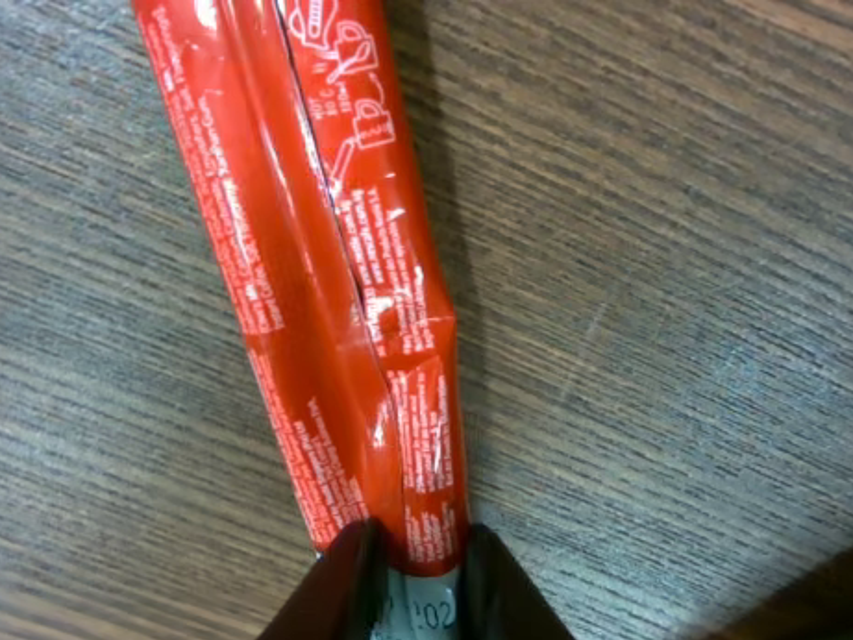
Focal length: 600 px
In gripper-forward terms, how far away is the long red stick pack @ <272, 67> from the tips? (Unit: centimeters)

Roughly 1 centimeter

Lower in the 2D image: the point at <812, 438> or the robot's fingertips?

The robot's fingertips

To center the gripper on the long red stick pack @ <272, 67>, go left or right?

Left

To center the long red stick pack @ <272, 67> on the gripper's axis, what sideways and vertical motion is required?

Left: 1.8 cm / up: 7.0 cm

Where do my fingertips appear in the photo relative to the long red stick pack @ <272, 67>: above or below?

Below

